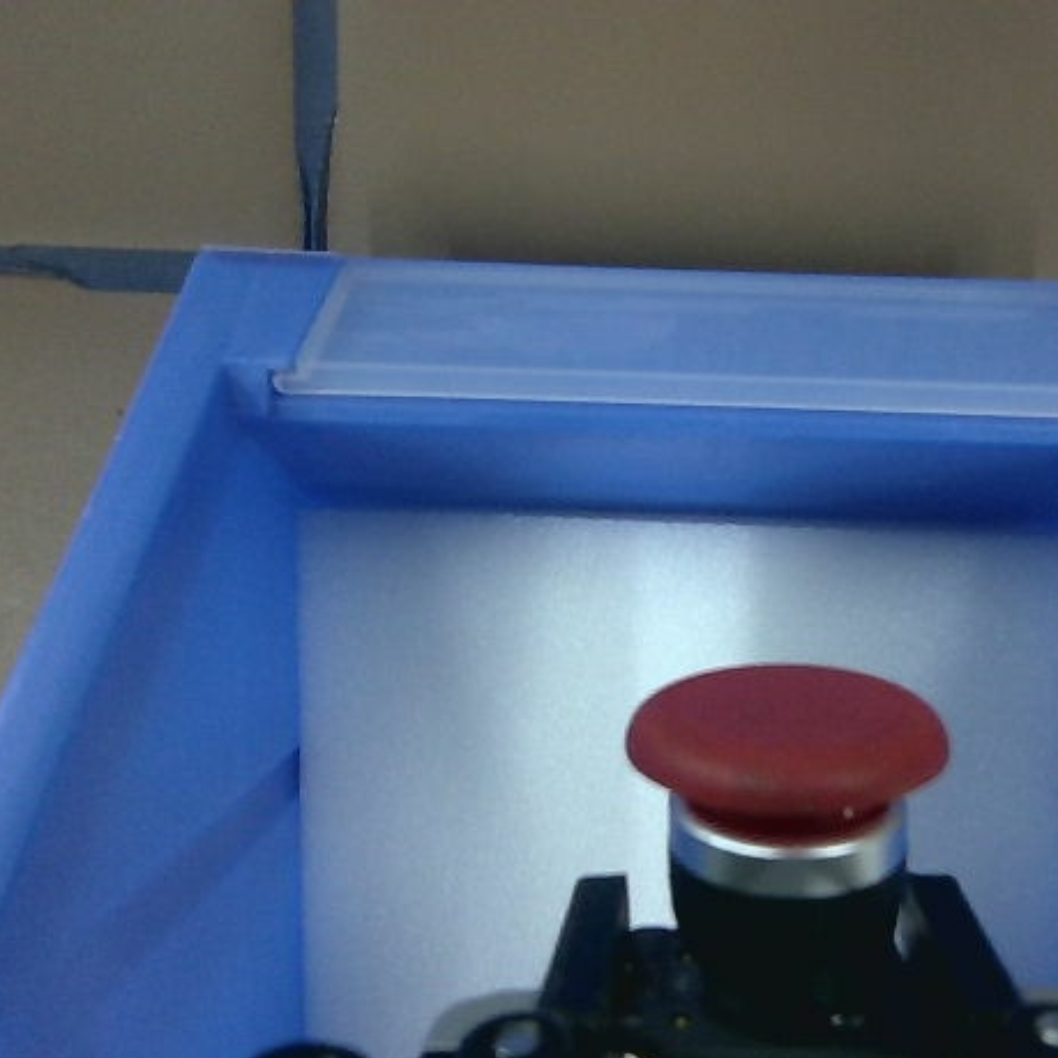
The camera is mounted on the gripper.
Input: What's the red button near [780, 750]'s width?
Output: 42 mm
